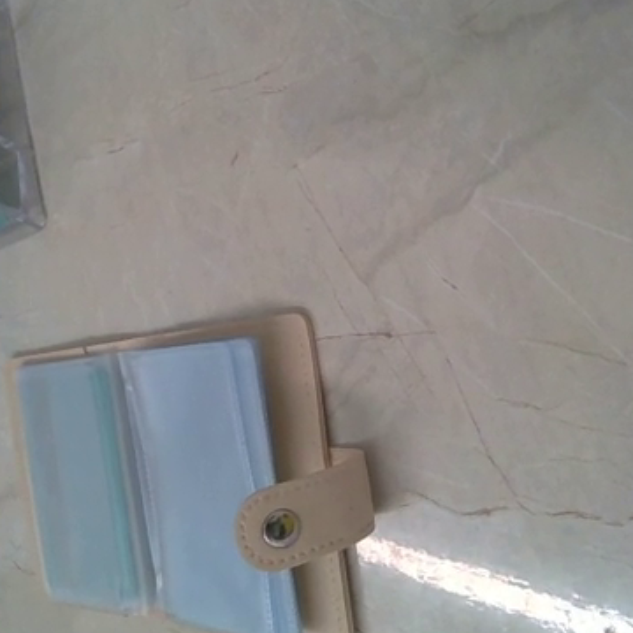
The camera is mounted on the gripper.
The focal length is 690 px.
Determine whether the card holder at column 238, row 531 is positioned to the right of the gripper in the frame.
no
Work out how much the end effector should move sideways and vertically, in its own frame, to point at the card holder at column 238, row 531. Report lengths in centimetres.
Left 1.9 cm and down 5.7 cm.
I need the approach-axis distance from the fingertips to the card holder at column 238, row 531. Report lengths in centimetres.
About 6.6 cm.
